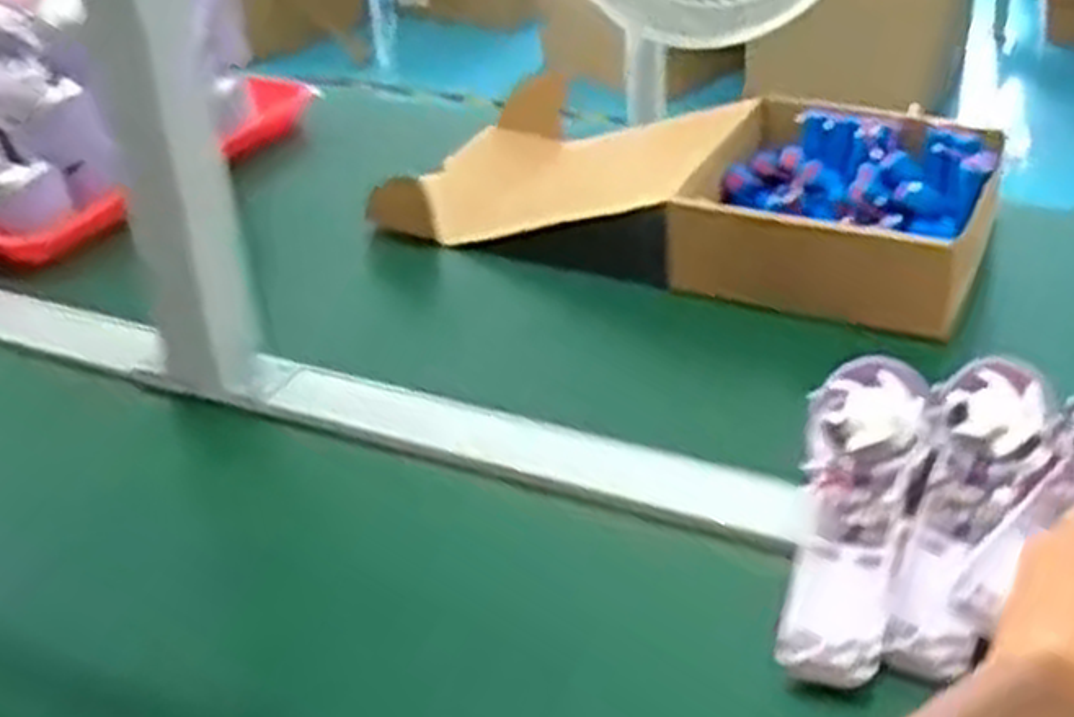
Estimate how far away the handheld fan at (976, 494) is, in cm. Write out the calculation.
Endpoints: (1009, 357), (936, 683)
Physical size ≈ 16.7 cm
Apparent size = √((1009 − 936)² + (683 − 357)²) = 334 px
Focal length ≈ 1260 px
Depth = focal length × physical size / apparent size = 1260 × 16.7 / 334 = 63.0 cm
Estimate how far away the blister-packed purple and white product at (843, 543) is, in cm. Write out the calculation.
Endpoints: (879, 354), (832, 689)
Physical size ≈ 16.9 cm
Apparent size = √((879 − 832)² + (689 − 354)²) = 338 px
Depth = focal length × physical size / apparent size = 1260 × 16.9 / 338 = 63.0 cm
